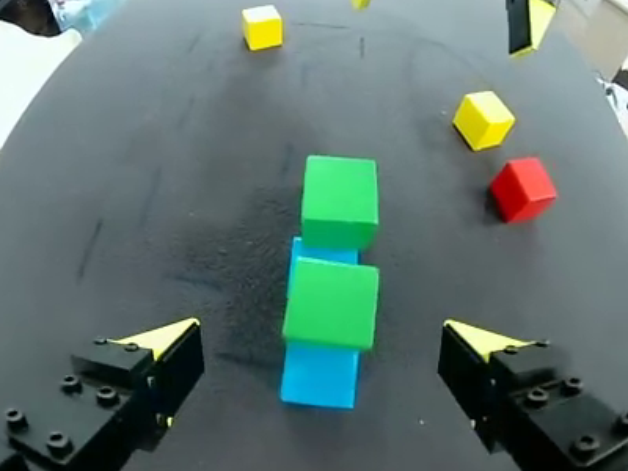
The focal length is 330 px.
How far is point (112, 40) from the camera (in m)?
0.30
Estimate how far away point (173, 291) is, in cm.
16.7
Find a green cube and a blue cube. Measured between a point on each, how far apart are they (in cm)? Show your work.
Green cube: at (333, 295), depth: about 11.4 cm
Blue cube: at (321, 374), depth: about 12.3 cm
Difference in the image plane: about 3.8 cm
Depth difference = 12.3 - 11.4 = 0.9 cm
Straight-line distance = sqrt(difference in the image plane^2 + depth difference^2) = sqrt(3.8^2 + 0.9^2) = 3.9 cm
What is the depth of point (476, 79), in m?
0.28
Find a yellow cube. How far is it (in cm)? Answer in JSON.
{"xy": [484, 120], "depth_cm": 20.6}
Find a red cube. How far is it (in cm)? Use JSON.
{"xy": [522, 189], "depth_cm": 17.7}
